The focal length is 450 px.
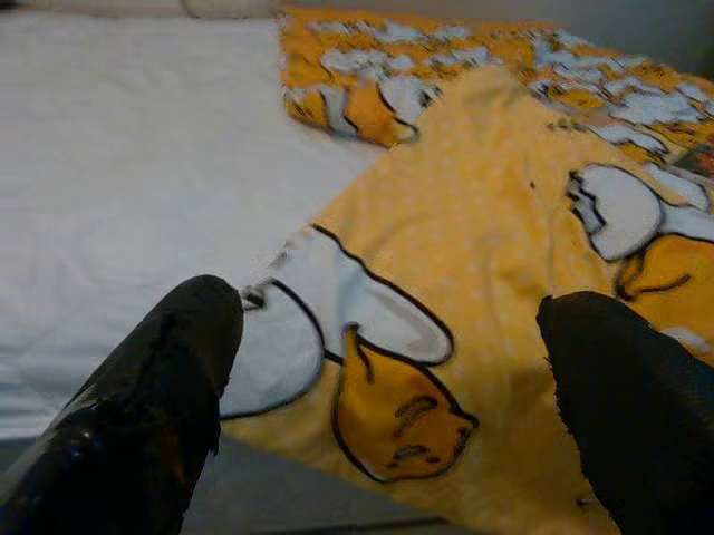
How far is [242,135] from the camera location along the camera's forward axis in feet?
2.017

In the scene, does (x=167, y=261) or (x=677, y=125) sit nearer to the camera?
(x=167, y=261)

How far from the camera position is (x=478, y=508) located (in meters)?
0.393

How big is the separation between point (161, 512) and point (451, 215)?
1.326 feet

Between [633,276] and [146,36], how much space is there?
1045 mm

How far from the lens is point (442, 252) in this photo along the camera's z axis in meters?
0.407

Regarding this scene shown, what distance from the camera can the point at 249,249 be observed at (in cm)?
42.1

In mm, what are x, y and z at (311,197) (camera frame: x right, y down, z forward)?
(-47, -73, 495)

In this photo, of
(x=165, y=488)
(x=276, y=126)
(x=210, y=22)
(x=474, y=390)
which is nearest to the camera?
(x=165, y=488)

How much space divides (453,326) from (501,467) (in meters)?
0.126

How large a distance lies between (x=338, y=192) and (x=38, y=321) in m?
0.301

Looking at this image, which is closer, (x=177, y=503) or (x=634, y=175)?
(x=177, y=503)

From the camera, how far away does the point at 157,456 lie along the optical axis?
6.2 centimetres

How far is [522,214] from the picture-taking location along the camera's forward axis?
0.429 meters

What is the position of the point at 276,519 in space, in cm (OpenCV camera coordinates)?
(-8.0, 26.0, 46.4)

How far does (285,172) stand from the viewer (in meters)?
0.540

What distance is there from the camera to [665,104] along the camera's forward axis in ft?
2.550

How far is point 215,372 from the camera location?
82mm

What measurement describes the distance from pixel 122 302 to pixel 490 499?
0.352 metres

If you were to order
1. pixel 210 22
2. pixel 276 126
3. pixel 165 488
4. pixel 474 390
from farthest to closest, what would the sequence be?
pixel 210 22
pixel 276 126
pixel 474 390
pixel 165 488

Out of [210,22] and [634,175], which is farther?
[210,22]

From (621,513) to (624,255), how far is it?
36.8 centimetres

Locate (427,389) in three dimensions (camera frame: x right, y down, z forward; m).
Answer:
(0.056, 0.094, 0.345)
